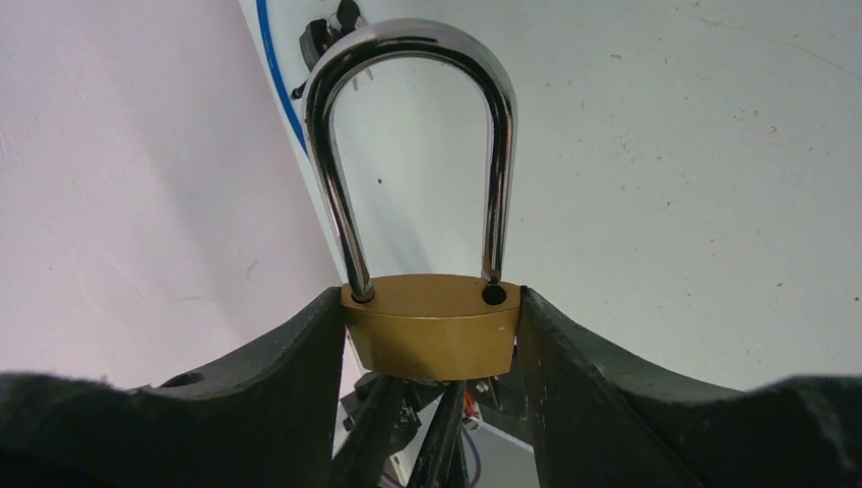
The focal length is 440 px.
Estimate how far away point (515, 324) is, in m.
0.139
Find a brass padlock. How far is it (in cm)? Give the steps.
Pixel: (432, 322)
Endpoints: (325, 202), (508, 197)
Apparent size = sqrt((508 - 325)^2 + (202 - 197)^2) = 183 px
Physical size: about 5.3 cm
Distance from the camera = focal length * physical size / apparent size = 440 * 5.3 / 183 = 12.7 cm
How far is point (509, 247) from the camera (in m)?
0.407
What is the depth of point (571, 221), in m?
0.342
